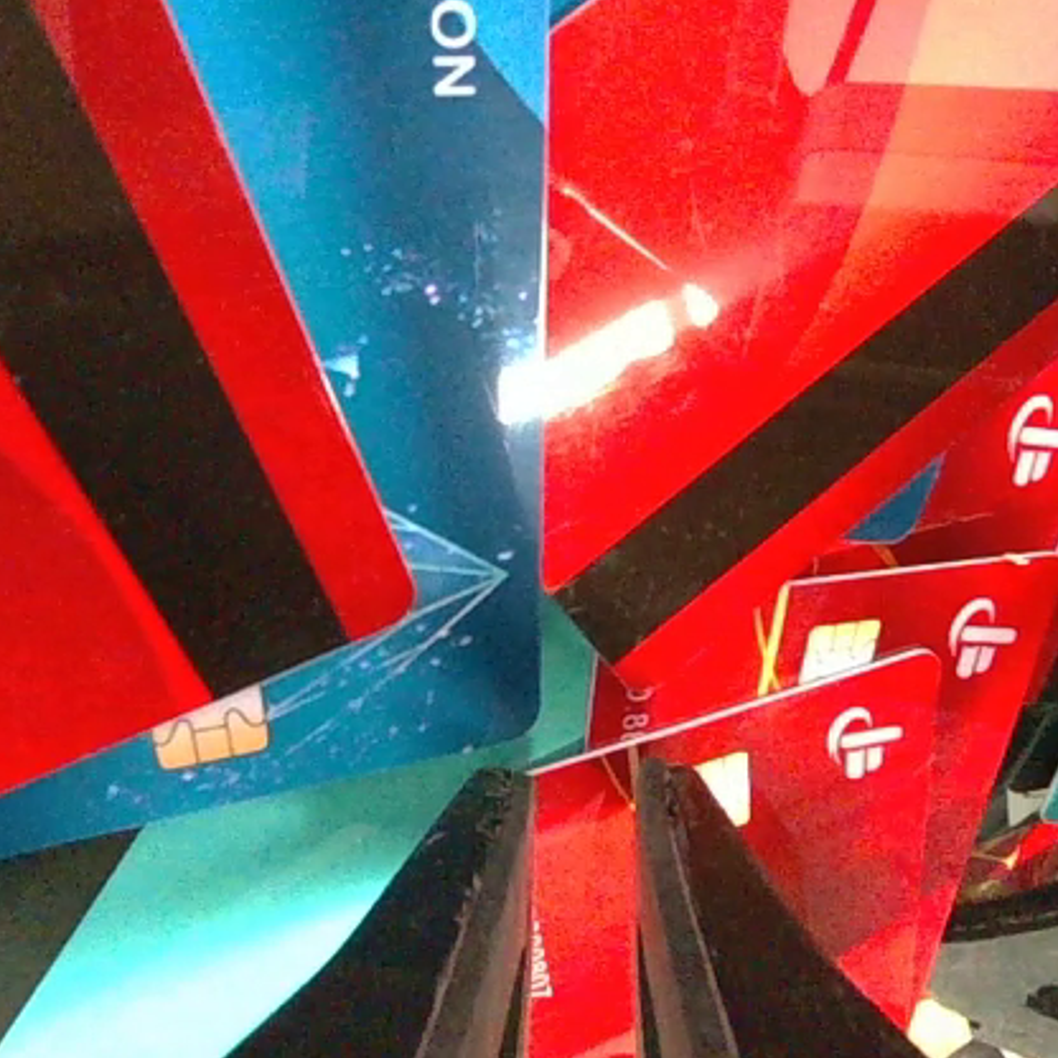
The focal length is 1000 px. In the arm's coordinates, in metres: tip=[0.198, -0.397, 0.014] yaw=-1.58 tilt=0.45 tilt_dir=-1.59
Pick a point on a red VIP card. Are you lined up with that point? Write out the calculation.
Red VIP card: pixel (815, 766)
Going straight down, the gripper lands at: (569, 795)
Error right in the picture ≈ 0.029 m
Error up in the picture ≈ -0.006 m (as if seen from straight overhead; perspective puts the point's pixel above the landing spot)
Picture right, in the arm's axes = (cos(yaw), sin(yaw)) = (cos(-1.58), sin(-1.58)) = (-0.009, -1.000)
Picture up, in the arm's axes = (-sin(yaw), cos(yaw)) = (1.000, -0.009)
Move = error right · picture right + error up · picture up = 0.029 · (-0.009, -1.000) + (-0.006) · (1.000, -0.009) = (-0.006, -0.029) m
Target = tip + move = (0.198, -0.397) + (-0.006, -0.029) = (0.192, -0.426) m
Length of the move = √((-0.006)² + (-0.029)²) = 0.030 m
Lined up (within 0.02 m)? 0.030 ≥ 0.02, so no
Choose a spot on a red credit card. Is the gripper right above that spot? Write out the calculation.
Red credit card: pixel (825, 255)
Going straight down, the gripper lands at: (569, 795)
Error right in the picture ≈ 0.022 m
Error up in the picture ≈ 0.052 m
Picture right, in the arm's axes = (cos(yaw), sin(yaw)) = (cos(-1.58), sin(-1.58)) = (-0.009, -1.000)
Picture up, in the arm's axes = (-sin(yaw), cos(yaw)) = (1.000, -0.009)
Move = error right · picture right + error up · picture up = 0.022 · (-0.009, -1.000) + 0.052 · (1.000, -0.009) = (0.052, -0.022) m
Target = tip + move = (0.198, -0.397) + (0.052, -0.022) = (0.250, -0.419) m
Length of the move = √(0.052² + (-0.022)²) = 0.056 m
Lined up (within 0.02 m)? 0.056 ≥ 0.02, so no
